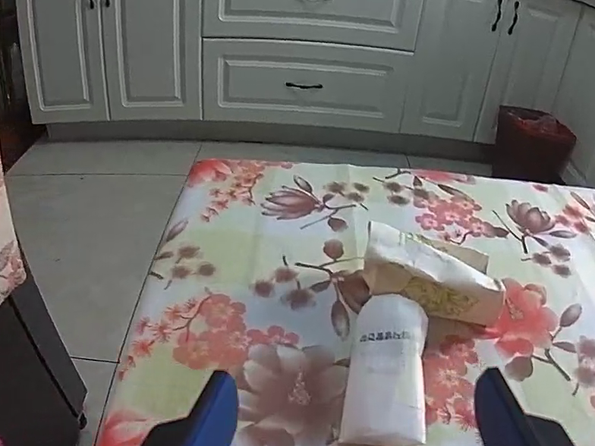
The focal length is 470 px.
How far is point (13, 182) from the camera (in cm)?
139.7
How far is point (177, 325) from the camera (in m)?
0.278
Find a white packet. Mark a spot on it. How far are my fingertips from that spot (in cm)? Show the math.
Where the fingertips would meet: at (355, 385), depth ≈ 13.1 cm
White packet: at (386, 398), depth ≈ 23.1 cm
Ahead = object depth − fingertip depth = 23.1 − 13.1 = 10.0 cm
Right of the fingertips ≈ 1.6 cm
Down from the fingertips ≈ 3.4 cm
Distance = √(ahead² + right² + down²) = √(10.0² + 1.6² + 3.4²) = 10.7 cm
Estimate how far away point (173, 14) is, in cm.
134.3
